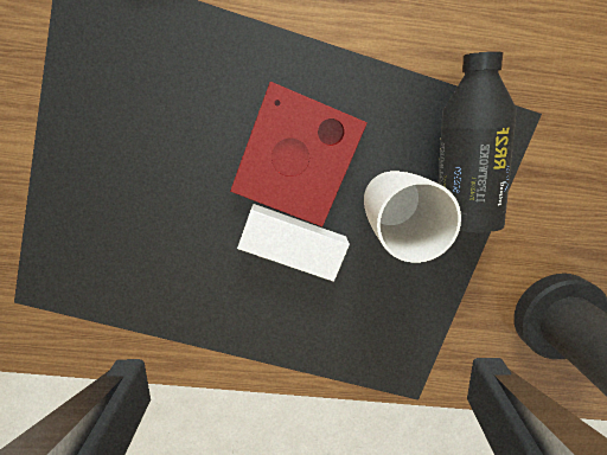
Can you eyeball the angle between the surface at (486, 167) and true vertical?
86°
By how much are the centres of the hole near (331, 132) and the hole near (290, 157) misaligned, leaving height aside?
4.2 centimeters
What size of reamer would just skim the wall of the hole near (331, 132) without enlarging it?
2.3 centimeters
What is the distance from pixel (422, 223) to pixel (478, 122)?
9.7 centimeters
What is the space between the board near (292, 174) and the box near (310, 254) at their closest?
0.4 centimeters
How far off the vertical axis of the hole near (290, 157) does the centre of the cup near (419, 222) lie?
10.4 centimeters
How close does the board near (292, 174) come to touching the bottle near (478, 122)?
6.4 centimeters
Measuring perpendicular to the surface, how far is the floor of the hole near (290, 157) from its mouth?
0.3 centimeters
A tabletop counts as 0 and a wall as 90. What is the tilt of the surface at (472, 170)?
26°
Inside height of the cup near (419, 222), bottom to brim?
8.5 centimeters
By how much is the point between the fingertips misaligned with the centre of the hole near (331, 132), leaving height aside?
5.5 centimeters
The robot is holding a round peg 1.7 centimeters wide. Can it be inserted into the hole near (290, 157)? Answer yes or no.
yes
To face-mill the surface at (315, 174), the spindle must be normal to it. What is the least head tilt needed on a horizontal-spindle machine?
90°
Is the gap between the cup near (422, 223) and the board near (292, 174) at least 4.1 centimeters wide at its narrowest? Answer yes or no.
no
